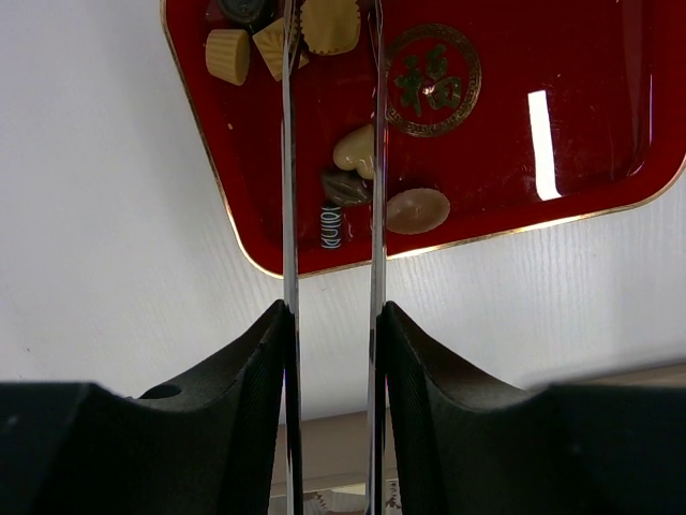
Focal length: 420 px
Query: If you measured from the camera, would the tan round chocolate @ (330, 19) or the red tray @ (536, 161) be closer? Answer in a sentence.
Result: The closer one is the tan round chocolate.
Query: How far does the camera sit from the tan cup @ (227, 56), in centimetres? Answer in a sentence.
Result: It's 20.3 cm away.
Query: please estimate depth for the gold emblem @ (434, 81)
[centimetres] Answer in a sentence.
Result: That's 21.7 cm.
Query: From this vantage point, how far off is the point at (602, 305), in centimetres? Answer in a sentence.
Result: That's 26.0 cm.
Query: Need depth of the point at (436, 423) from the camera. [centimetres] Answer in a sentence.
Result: I'd estimate 6.1 cm.
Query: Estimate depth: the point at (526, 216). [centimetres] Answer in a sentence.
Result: I'd say 23.1 cm.
